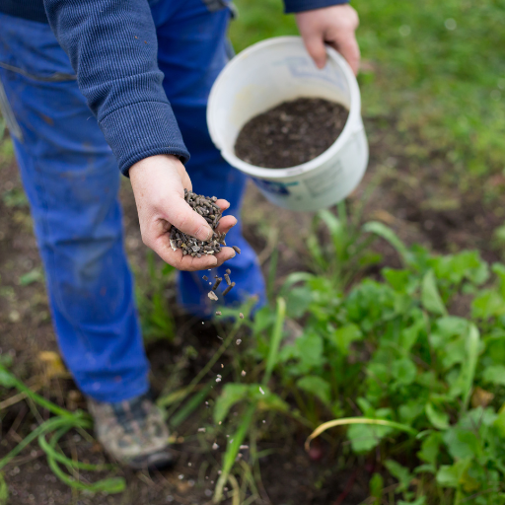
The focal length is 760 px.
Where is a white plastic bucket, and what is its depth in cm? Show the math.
Location: (274, 88)
Opposite edges: (245, 50), (341, 198)
Span in pixels = √((341 − 245)² + (198 − 50)²) = 176 px
True span ≈ 25.9 cm
Distance from the camera = focal length × true span / span in pixels = 760 × 25.9 / 176 = 111.8 cm
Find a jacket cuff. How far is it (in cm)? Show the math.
Location: (143, 133)
Opposite edges: (102, 130), (181, 136)
Span in pixels = √((181 − 102)² + (136 − 130)²) = 79 px
True span ≈ 8.6 cm
Distance from the camera = focal length × true span / span in pixels = 760 × 8.6 / 79 = 82.7 cm
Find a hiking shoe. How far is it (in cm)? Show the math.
Location: (132, 432)
Opposite edges: (88, 398), (172, 462)
Span in pixels = √((172 − 88)² + (462 − 398)²) = 106 px
True span ≈ 16.6 cm
Distance from the camera = focal length × true span / span in pixels = 760 × 16.6 / 106 = 119.0 cm
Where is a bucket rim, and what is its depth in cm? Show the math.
Location: (322, 158)
Opposite edges: (209, 128), (359, 101)
Span in pixels = √((359 − 209)² + (128 − 101)²) = 152 px
True span ≈ 20.5 cm
Distance from the camera = focal length × true span / span in pixels = 760 × 20.5 / 152 = 102.5 cm
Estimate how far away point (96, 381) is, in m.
1.19
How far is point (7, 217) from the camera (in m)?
1.58
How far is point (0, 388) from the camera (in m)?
1.28
